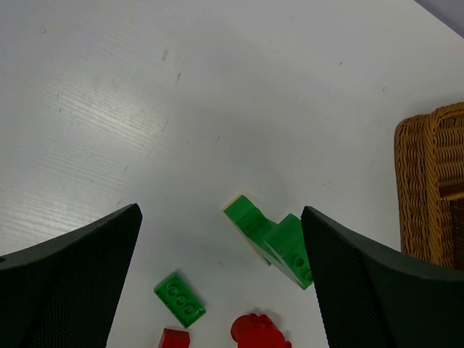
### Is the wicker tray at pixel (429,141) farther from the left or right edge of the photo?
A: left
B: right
A

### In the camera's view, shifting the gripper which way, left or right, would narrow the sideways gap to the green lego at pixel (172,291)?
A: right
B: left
B

